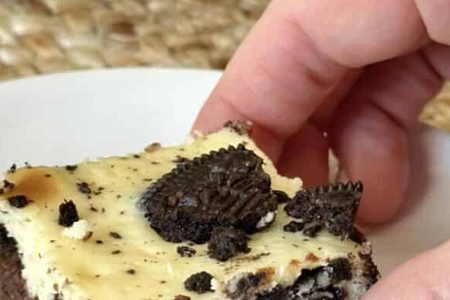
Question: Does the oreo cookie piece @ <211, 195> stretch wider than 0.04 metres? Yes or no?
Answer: no

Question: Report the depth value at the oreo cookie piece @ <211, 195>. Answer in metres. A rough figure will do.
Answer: 0.25

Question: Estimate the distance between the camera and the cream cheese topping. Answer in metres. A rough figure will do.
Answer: 0.25

